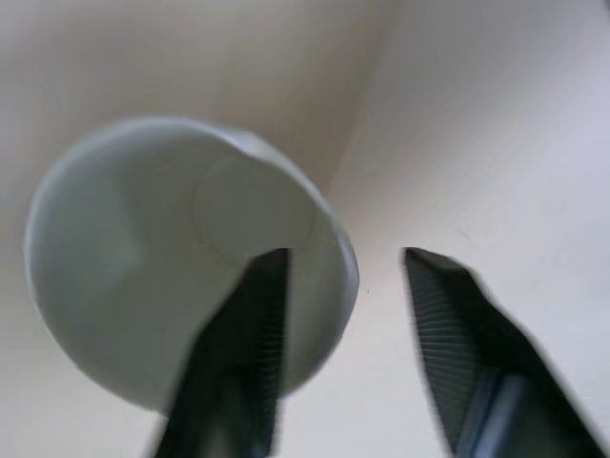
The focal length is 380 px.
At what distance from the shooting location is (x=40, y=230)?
8.4cm

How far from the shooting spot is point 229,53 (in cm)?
16.0

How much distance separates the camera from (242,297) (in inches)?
2.86

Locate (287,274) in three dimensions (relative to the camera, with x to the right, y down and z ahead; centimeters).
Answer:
(-0.4, 0.9, 8.2)

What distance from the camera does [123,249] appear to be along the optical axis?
0.346 ft

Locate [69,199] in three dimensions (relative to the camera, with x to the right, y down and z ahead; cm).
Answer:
(-5.4, -0.7, 8.4)

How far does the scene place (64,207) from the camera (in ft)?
0.277

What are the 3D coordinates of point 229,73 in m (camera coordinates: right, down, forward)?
(-0.033, -0.068, 0.162)

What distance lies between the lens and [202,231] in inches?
5.90

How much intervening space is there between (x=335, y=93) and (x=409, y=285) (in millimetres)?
104

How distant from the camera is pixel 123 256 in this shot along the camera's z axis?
0.346 ft

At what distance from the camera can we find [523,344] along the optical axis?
72 millimetres

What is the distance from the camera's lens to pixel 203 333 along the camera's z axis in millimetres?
67
